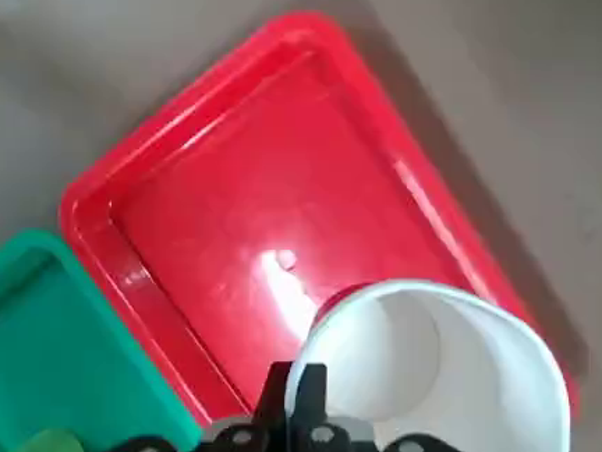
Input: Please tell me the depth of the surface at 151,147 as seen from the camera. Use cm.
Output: 37.1 centimeters
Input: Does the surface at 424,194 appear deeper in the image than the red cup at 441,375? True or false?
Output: true
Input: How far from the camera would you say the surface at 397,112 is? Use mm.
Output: 348 millimeters
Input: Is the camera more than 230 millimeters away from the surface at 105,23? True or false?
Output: true
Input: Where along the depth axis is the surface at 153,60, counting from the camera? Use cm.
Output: 38.4 centimeters
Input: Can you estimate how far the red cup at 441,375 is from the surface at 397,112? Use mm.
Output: 198 millimeters
